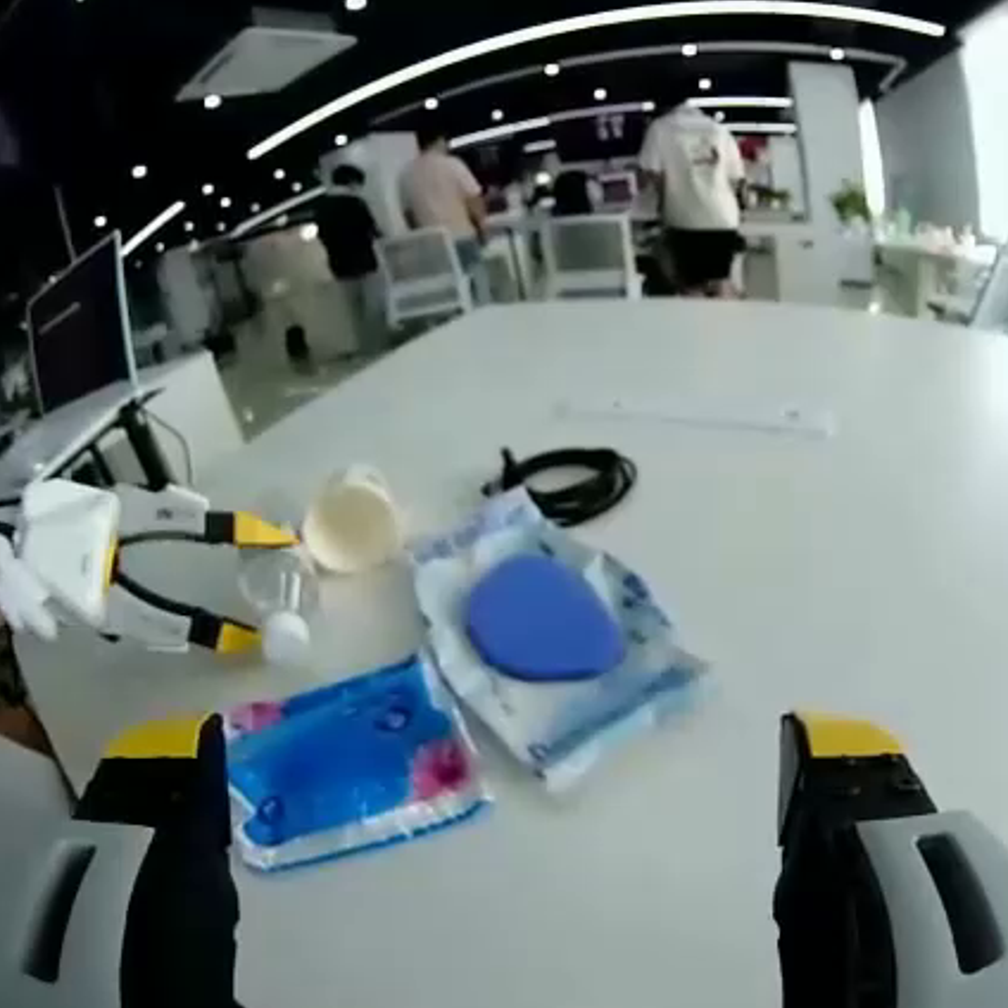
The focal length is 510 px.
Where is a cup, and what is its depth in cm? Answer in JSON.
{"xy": [350, 528], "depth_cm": 36.6}
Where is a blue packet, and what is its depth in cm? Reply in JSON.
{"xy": [360, 761], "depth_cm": 22.0}
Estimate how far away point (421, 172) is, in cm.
258.6
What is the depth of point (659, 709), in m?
0.208
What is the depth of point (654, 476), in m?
0.408
